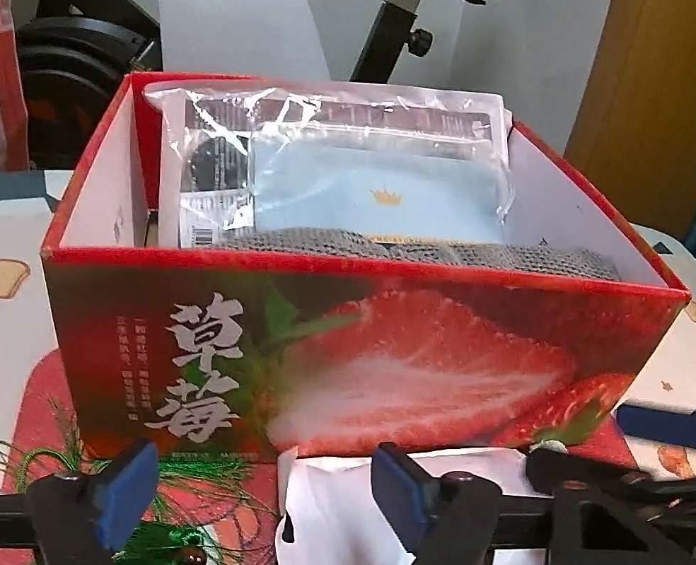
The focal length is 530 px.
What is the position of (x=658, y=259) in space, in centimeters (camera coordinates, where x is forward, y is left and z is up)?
(26.5, -17.9, 1.6)

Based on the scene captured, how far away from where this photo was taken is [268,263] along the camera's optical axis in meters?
0.178

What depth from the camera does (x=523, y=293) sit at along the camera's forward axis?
20.9cm

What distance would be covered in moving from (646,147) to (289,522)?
0.804m

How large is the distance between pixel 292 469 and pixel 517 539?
6.09 inches

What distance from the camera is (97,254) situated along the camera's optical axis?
16.1 centimetres

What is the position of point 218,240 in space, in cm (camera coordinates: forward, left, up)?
(32.1, 8.0, 2.6)

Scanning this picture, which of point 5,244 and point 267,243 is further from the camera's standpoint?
point 5,244

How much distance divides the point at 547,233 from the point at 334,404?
21.4 cm

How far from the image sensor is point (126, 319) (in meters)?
0.180

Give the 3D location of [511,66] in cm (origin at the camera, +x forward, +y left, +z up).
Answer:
(95.8, -33.6, 43.0)

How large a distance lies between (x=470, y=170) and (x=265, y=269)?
0.745 feet

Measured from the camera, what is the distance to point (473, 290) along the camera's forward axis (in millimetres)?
204

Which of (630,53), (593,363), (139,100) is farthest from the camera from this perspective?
(630,53)

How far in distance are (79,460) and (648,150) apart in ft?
2.839

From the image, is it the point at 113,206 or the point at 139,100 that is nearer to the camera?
the point at 113,206

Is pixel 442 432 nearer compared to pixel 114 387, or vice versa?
pixel 114 387

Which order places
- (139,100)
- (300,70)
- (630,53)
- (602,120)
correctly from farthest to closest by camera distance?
(300,70) > (602,120) > (630,53) > (139,100)

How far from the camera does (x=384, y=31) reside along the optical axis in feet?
2.868

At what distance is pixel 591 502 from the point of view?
8.6 centimetres

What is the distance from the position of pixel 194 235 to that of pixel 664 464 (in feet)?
1.180

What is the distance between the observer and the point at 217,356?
200 millimetres

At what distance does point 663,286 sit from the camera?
0.840 ft
